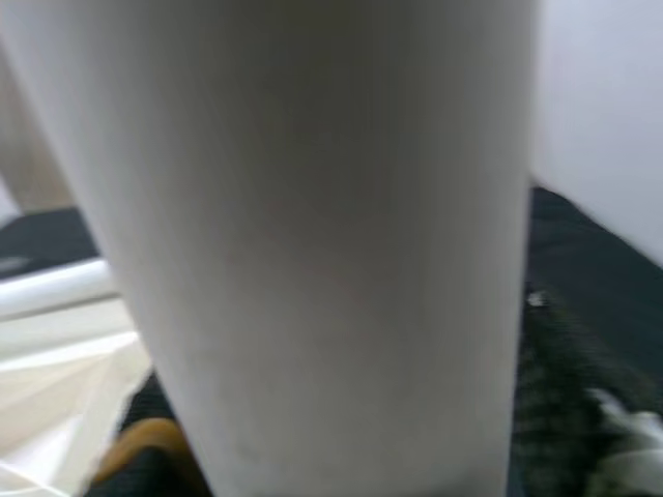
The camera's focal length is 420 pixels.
What's the depth of the spot at pixel (x=511, y=137) in this frame?
a. 2.9 inches
b. 7.5 inches
c. 4.6 inches
d. 1.8 inches
d.
From the viewpoint of this shot, is the spot at pixel (x=343, y=283) under 4 inches away?
a. Yes
b. No
a.
Does the spot at pixel (x=156, y=111) sit beyond the 3.3 inches mark from the camera?
a. No
b. Yes
a.
If I'm looking through this camera, how far away is the spot at pixel (x=548, y=327)?
a. 1.2 inches
b. 2.5 inches
b.
Checking: how far is the spot at pixel (x=156, y=111) from the spot at pixel (x=471, y=172)?
a. 0.7 inches
b. 0.3 inches
c. 0.2 inches
d. 1.2 inches
d.
Camera-to-spot at pixel (x=518, y=238) range?
a. 3.1 inches
b. 2.1 inches
b.
Please report the distance between the lens and the spot at pixel (x=471, y=172).
a. 1.0 inches
b. 1.7 inches
c. 3.0 inches
b.
Say the depth of the spot at pixel (x=494, y=181).
a. 2.5 inches
b. 1.8 inches
c. 5.0 inches
d. 3.6 inches
b.
